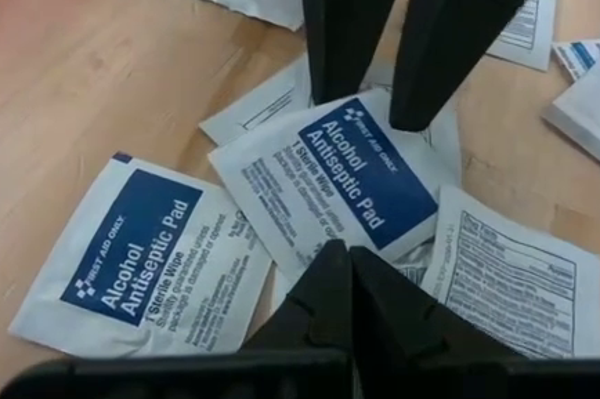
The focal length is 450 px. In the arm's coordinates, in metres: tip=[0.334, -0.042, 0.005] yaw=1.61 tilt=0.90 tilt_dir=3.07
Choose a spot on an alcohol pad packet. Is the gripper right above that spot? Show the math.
Alcohol pad packet: pixel (147, 287)
Spot straight below the gripper: (351, 267)
Error right in the image ≈ -0.048 m
Error up in the image ≈ -0.006 m
Image right, in the arm's axes = (cos(yaw), sin(yaw)) = (cos(1.61), sin(1.61)) = (-0.039, 0.999)
Image up, in the arm's axes = (-sin(yaw), cos(yaw)) = (-0.999, -0.039)
Move = error right * image right + error up * image up = -0.048 * (-0.039, 0.999) + (-0.006) * (-0.999, -0.039) = (0.008, -0.048) m
Target = tip + move = (0.334, -0.042) + (0.008, -0.048) = (0.342, -0.090) m
Distance to move = sqrt(0.008^2 + (-0.048)^2) = 0.049 m
Lined up (within 0.02 m)? 0.049 >= 0.02, so no
